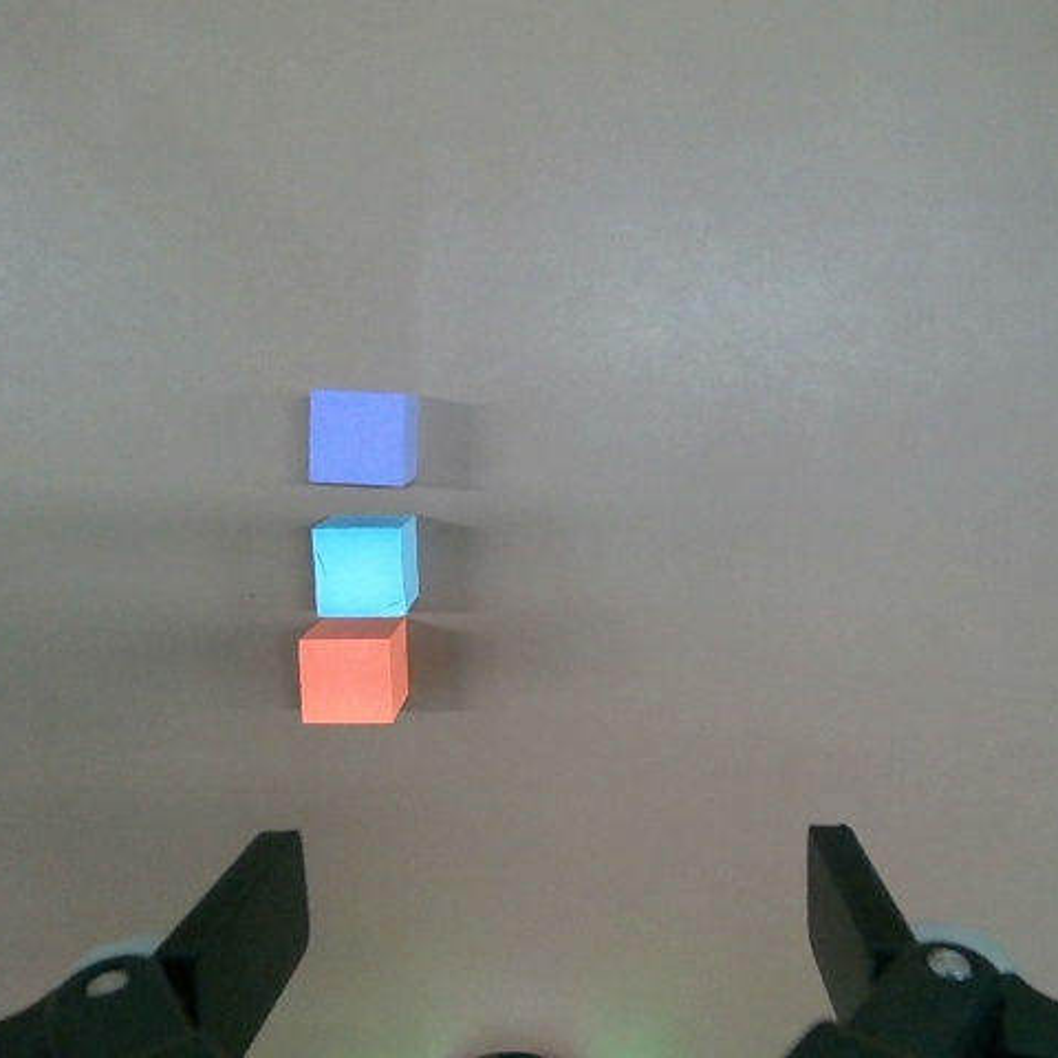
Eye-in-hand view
Prompt: What's the minimum gripper opening that fits around the blue block seen at <366, 552> (m)?
Response: 0.067m

